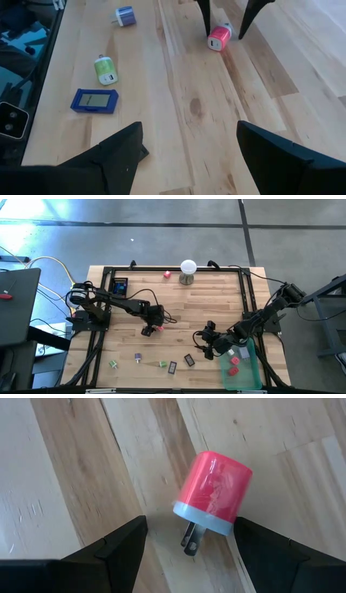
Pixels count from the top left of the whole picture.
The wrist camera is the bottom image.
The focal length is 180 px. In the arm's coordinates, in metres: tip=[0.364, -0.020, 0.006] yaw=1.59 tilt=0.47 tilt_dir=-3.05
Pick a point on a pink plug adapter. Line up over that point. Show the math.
Pink plug adapter: pixel (212, 495)
Spot straight below the gripper: (189, 527)
Offset right in the image ≈ 0.007 m
Offset up in the image ≈ 0.016 m
Image right, in the arm's axes = (cos(yaw), sin(yaw)) = (cos(1.59), sin(1.59)) = (-0.019, 1.000)
Image up, in the arm's axes = (-sin(yaw), cos(yaw)) = (-1.000, -0.019)
Move = offset right · image right + offset up · image up = 0.007 · (-0.019, 1.000) + 0.016 · (-1.000, -0.019) = (-0.016, 0.007) m
Target = tip + move = (0.364, -0.020) + (-0.016, 0.007) = (0.348, -0.013) m
Length of the move = √((-0.016)² + 0.007²) = 0.017 m
Lined up before the move (within 0.02 m)? 0.017 < 0.02, so yes
